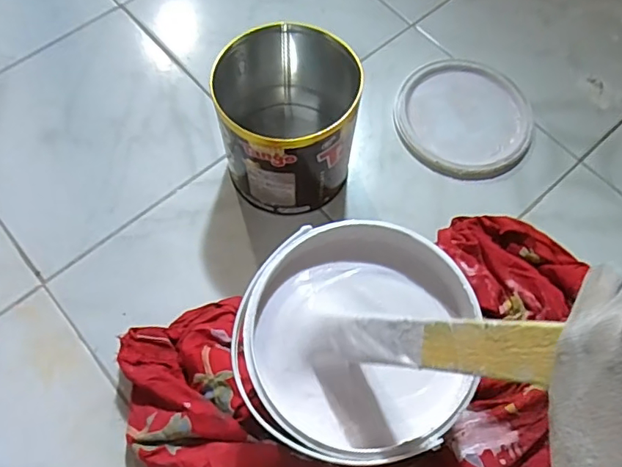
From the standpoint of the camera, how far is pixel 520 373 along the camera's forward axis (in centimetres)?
26.2

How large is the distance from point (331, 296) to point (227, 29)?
50.5cm

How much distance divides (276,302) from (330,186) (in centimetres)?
23.4

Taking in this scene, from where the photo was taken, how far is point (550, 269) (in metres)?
0.57

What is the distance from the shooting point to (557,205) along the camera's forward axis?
665 mm

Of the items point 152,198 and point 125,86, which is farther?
point 125,86

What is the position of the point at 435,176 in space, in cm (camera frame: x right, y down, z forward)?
(15.8, -7.2, 67.2)

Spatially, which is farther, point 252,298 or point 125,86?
point 125,86

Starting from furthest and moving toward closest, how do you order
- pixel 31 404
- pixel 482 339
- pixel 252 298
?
pixel 31 404 → pixel 252 298 → pixel 482 339

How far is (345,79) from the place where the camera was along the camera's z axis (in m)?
0.56

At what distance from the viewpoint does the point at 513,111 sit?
0.71 metres

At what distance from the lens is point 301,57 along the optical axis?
587 mm

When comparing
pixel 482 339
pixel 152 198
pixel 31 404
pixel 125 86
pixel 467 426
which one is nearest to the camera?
pixel 482 339

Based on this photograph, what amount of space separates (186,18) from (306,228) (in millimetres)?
499

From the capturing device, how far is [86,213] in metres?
0.63

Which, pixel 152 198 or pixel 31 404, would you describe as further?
pixel 152 198

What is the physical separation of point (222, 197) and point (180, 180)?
60 millimetres

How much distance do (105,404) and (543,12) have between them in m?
0.81

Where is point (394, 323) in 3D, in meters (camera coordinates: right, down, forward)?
(0.053, 0.057, 0.337)

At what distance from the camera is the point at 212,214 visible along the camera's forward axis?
0.64m

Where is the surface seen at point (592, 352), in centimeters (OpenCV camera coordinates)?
(10.9, 4.6, 20.5)

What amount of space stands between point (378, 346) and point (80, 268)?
1.322 feet

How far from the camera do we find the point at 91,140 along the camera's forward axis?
67.8cm
